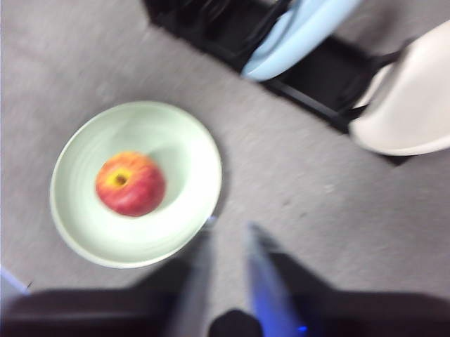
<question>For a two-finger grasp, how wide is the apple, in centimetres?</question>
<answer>Something like 7.2 centimeters.</answer>
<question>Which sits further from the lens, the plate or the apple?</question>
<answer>the plate</answer>
